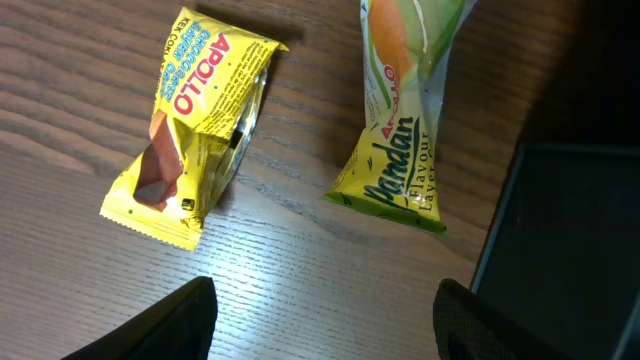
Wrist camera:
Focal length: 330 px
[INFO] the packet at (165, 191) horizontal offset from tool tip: Left by 7.1 cm
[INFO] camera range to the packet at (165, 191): 14.9 cm
